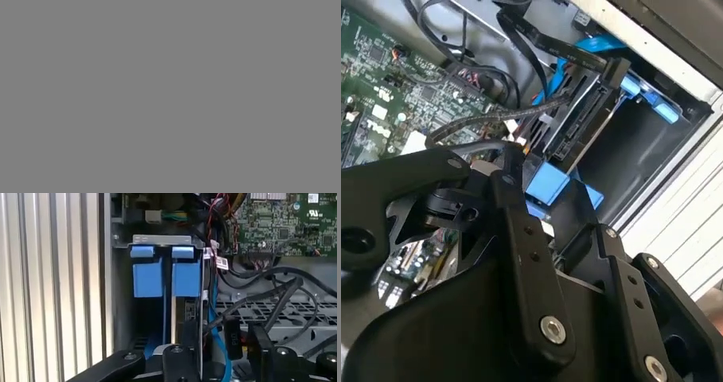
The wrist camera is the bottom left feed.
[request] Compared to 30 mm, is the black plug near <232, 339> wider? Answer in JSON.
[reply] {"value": false}
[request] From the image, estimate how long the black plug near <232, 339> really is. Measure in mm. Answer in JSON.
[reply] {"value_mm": 25}
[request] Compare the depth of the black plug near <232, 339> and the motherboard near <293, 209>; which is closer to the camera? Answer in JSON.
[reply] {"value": "black plug"}
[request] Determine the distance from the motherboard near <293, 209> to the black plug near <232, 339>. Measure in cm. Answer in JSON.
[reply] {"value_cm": 23.1}
